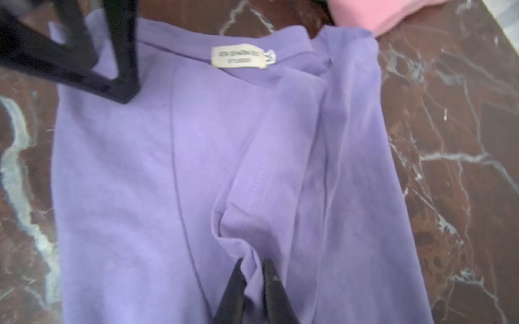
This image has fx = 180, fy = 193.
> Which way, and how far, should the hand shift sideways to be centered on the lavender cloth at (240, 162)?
Should be 0.6 cm to the left.
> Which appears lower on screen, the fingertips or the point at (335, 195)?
In the photo, the fingertips appear lower than the point at (335, 195).
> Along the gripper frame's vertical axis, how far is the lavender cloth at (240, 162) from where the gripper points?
Go 3.6 cm up.
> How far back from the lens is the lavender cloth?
Depth: 11.4 cm.
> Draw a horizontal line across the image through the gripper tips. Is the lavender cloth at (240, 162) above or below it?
The lavender cloth at (240, 162) appears above the gripper tips in the image.
